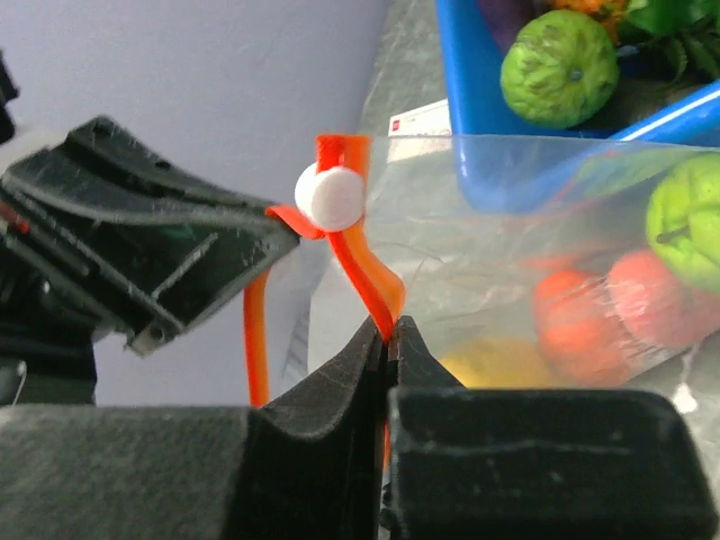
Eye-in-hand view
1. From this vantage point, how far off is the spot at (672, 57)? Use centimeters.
Approximately 29.0 centimeters.
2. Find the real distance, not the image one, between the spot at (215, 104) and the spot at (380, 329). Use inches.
It comes to 22.5 inches.
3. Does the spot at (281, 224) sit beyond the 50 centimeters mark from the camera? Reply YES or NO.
NO
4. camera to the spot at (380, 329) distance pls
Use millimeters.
It's roughly 127 millimeters from the lens.
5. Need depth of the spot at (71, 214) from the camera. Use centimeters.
I'd estimate 22.6 centimeters.
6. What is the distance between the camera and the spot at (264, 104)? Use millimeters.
649 millimeters, roughly.
